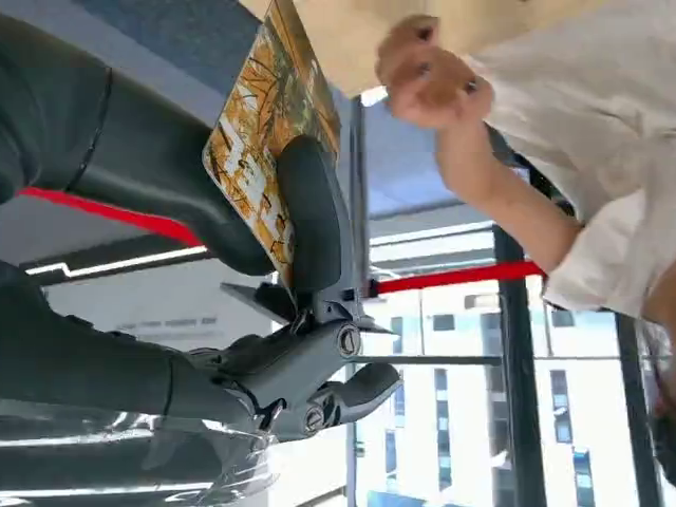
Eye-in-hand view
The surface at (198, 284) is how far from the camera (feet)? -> About 11.8 ft.
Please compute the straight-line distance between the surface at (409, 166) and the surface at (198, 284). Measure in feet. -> Close to 6.3 ft.
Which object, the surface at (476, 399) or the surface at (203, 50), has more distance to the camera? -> Farther: the surface at (476, 399)
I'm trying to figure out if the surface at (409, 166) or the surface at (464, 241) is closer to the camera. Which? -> The surface at (409, 166) is closer to the camera.
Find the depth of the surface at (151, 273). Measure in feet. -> Somewhere near 12.8 ft.
